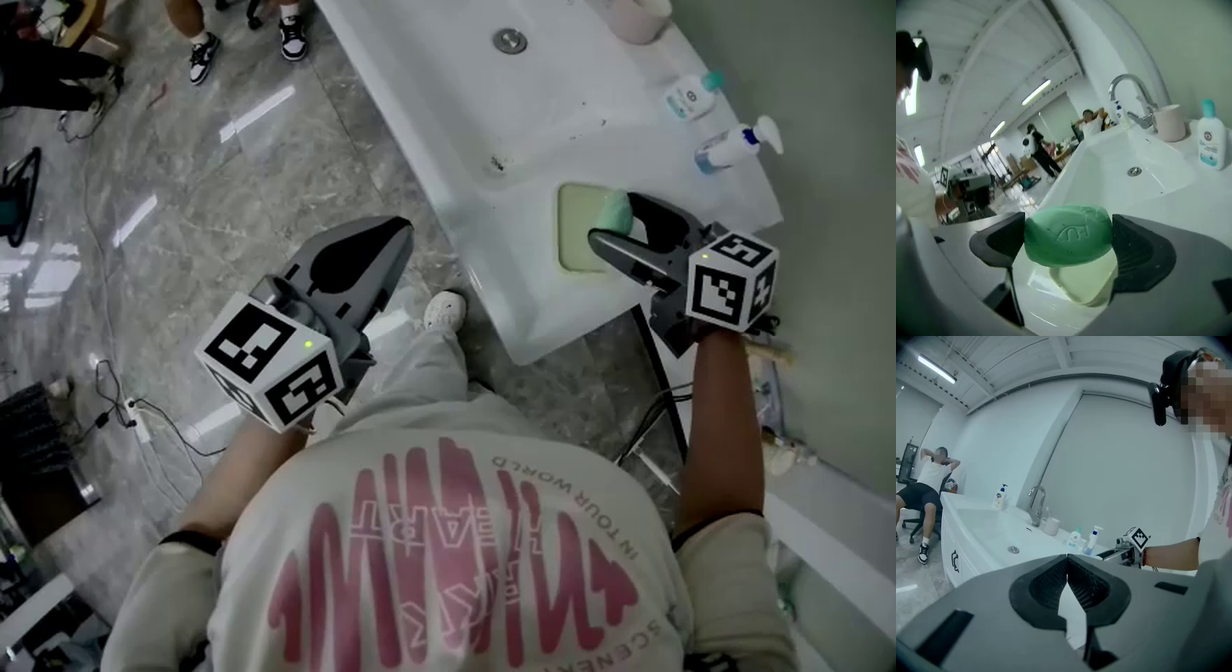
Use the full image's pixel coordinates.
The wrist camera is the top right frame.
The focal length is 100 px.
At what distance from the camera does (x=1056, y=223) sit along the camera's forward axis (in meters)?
0.071

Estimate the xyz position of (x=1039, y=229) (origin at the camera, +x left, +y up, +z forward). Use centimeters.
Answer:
(1.8, -4.6, 7.1)

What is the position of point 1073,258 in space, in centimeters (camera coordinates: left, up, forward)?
(-0.7, -6.7, 6.4)

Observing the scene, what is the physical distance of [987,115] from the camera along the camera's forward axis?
299.2 centimetres

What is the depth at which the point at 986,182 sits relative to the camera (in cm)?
22.6

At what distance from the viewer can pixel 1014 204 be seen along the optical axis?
2.744 metres

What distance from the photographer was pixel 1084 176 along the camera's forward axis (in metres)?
0.456

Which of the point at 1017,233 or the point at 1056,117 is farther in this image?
the point at 1056,117

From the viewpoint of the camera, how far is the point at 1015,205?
262.3 centimetres

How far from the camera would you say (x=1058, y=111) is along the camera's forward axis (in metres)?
4.323

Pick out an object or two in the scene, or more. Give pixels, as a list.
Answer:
- pale soap dish (1084, 284)

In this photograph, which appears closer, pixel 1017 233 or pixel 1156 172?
pixel 1017 233

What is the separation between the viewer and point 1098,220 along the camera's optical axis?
0.074m

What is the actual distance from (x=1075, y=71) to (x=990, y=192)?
15.671ft

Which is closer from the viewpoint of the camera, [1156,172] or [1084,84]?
[1156,172]

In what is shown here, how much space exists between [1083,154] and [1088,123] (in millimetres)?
1323

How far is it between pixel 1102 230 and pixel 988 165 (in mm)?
6506

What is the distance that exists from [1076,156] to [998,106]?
3899 mm
